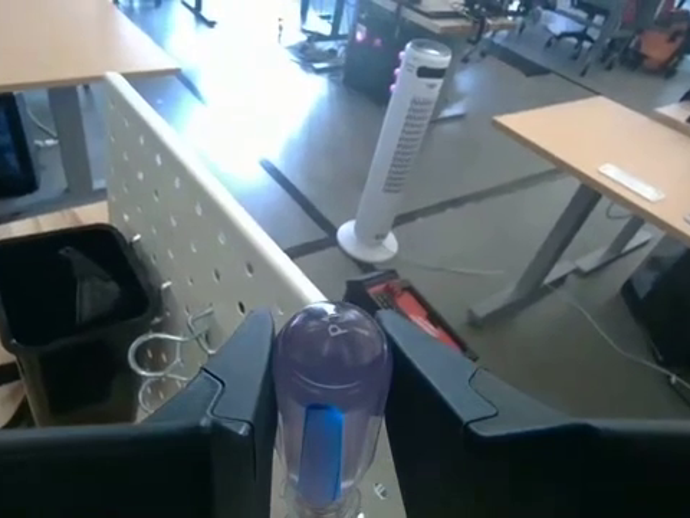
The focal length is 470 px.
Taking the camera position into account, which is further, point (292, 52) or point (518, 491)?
point (292, 52)

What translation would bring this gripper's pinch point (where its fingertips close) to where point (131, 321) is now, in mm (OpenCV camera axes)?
(-122, 18, 149)

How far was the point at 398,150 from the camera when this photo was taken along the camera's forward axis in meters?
1.84

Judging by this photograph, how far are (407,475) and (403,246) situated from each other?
229.5cm

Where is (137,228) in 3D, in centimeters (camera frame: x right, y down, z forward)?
(-14.2, -2.1, 30.9)

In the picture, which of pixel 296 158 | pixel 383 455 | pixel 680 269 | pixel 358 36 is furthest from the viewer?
pixel 358 36

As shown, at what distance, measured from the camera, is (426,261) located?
2.32 m

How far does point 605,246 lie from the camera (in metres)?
2.67

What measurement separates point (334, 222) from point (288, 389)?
2302 millimetres

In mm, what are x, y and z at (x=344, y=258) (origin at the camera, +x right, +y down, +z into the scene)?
(-10, -5, 2200)

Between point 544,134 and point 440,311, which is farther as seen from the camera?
point 440,311

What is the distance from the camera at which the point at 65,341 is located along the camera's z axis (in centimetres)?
24.0

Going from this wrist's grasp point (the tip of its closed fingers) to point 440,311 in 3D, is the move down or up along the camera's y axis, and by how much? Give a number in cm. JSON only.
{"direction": "down", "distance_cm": 20.9}

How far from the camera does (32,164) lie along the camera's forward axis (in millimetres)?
1906

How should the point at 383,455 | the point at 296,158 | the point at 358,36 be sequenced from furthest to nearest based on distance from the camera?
1. the point at 358,36
2. the point at 296,158
3. the point at 383,455

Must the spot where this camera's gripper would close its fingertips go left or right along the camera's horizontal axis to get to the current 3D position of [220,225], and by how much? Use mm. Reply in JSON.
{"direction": "left", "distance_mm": 60}

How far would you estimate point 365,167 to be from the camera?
2.84 meters

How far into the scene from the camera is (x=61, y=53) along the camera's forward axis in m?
1.54

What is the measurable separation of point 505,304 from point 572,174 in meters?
0.78

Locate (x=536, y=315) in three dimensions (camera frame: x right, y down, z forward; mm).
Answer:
(863, 257, 2221)

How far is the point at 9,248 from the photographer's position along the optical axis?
27.1 cm

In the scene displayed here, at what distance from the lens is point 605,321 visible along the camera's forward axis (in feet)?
7.53

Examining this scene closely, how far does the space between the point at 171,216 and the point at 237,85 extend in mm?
3351

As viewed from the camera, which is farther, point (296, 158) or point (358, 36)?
point (358, 36)

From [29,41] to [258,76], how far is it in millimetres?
2060

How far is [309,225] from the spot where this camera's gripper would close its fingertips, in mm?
2224

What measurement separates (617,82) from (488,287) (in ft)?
10.66
